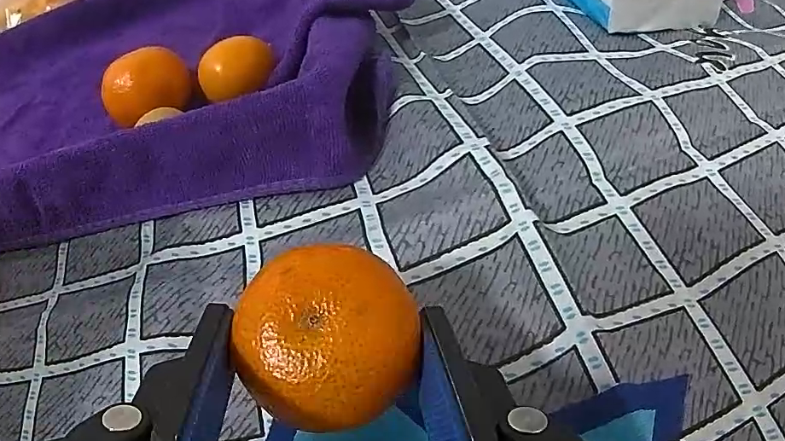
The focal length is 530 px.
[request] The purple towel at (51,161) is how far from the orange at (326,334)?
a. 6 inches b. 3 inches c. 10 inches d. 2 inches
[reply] a.
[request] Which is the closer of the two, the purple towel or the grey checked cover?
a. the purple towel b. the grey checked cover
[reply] b.
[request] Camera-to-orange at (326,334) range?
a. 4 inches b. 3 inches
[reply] a.
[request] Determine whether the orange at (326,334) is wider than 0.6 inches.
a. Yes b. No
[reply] a.
